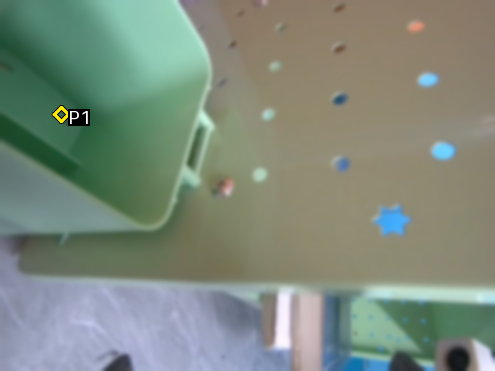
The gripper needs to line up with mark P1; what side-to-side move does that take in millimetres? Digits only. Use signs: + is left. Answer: 121
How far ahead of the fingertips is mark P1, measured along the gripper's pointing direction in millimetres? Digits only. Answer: 103
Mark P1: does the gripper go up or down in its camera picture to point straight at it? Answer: up
